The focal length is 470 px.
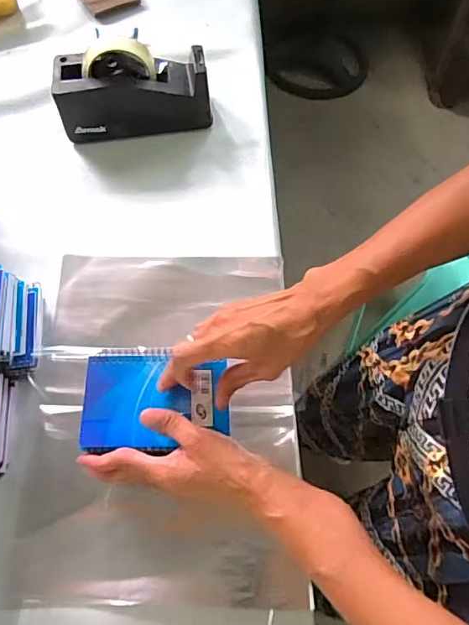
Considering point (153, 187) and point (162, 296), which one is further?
point (153, 187)

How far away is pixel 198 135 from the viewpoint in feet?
2.082

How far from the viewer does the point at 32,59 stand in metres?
0.672

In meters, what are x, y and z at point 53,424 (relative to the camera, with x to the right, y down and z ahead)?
(-0.184, 0.111, 0.482)

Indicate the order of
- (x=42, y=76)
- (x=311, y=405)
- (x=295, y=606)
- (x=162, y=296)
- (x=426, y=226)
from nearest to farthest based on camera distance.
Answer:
(x=426, y=226), (x=295, y=606), (x=162, y=296), (x=42, y=76), (x=311, y=405)

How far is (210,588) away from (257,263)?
0.310 metres

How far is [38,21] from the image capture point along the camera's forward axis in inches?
28.47

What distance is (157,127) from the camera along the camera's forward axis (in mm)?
620

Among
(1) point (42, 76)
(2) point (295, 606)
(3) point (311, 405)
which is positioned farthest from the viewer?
(3) point (311, 405)

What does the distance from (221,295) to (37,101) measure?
1.371 feet

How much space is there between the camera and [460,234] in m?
0.369

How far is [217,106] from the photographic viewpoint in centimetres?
65.3

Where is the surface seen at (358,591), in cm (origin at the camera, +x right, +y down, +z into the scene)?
(7.5, 17.0, 33.2)

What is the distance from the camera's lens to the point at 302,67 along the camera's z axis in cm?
183.2

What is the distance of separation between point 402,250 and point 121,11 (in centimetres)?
67.3

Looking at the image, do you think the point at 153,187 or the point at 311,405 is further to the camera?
the point at 311,405

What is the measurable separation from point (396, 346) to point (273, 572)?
265 mm

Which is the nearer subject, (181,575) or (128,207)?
(181,575)

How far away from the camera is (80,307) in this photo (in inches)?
20.50

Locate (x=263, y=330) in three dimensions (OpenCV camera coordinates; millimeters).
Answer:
(21, 11, 366)

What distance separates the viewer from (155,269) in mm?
544

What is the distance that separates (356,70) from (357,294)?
182.1 centimetres

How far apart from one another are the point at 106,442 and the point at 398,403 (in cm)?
31.2
